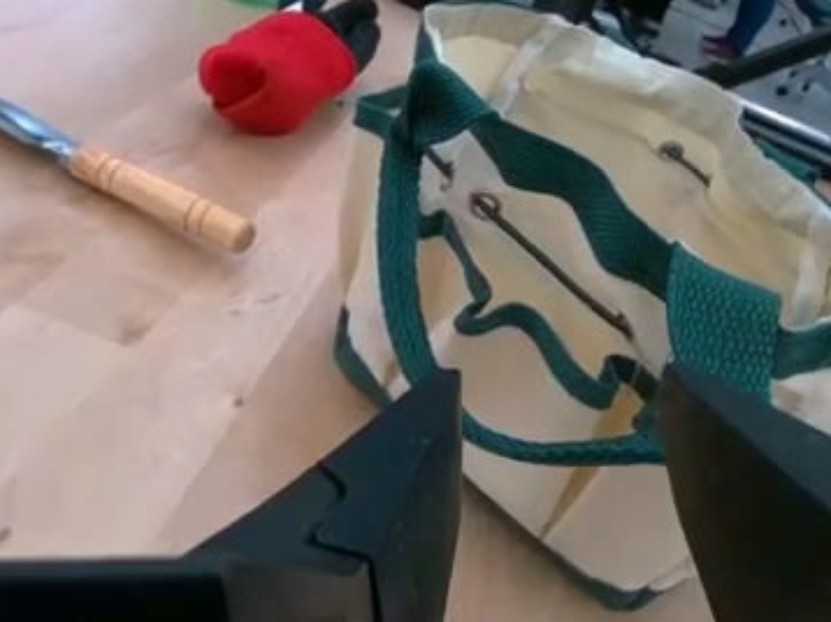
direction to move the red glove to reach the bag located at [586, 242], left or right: right
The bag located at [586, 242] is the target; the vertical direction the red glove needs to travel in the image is down.
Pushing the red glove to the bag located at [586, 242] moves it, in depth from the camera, closer
